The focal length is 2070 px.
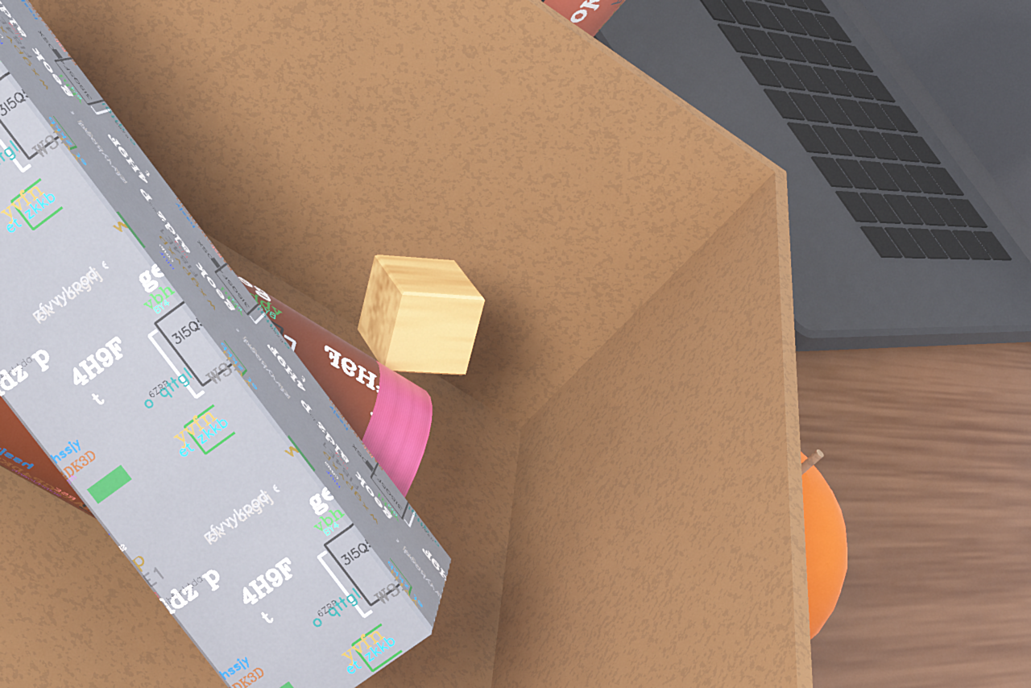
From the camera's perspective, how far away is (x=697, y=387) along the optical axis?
20.88 inches

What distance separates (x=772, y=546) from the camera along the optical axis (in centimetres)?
45.1

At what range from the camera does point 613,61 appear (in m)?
0.546

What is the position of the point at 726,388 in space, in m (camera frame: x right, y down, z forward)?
(0.052, 0.011, 0.515)

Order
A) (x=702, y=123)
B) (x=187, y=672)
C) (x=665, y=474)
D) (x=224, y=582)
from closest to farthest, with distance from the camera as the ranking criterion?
(x=224, y=582) → (x=187, y=672) → (x=665, y=474) → (x=702, y=123)

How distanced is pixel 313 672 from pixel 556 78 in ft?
0.676

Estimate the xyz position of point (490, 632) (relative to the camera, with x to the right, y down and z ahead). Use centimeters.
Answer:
(-0.7, 7.7, 55.4)

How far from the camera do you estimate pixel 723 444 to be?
0.499 metres

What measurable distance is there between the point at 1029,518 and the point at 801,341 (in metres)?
0.122

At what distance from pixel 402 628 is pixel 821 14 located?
2.093 ft

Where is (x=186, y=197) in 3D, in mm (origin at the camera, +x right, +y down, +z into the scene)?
(-93, -41, 583)

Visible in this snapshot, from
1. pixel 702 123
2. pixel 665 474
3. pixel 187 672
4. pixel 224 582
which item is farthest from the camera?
pixel 702 123

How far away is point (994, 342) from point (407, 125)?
1.310 ft

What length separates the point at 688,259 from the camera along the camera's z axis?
0.582 metres

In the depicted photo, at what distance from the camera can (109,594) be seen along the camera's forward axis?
0.479 meters

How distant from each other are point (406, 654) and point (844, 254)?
13.93 inches

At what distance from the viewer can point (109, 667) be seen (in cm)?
46.5

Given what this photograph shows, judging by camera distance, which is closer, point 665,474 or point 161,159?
point 665,474

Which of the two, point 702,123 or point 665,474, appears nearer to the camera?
point 665,474

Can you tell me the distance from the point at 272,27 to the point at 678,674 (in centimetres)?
20.7

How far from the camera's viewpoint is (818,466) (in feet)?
2.383

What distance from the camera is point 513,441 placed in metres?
0.617
